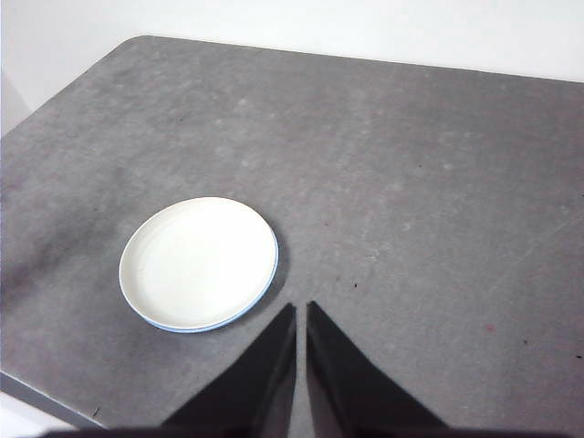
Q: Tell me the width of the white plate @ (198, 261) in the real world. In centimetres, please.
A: Probably around 19.8 centimetres.
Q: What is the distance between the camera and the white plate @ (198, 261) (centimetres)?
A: Estimated at 55.8 centimetres.
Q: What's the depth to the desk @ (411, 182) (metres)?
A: I'd estimate 0.622 metres.
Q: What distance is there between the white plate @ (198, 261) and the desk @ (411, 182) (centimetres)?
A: Around 33.2 centimetres, point to point.
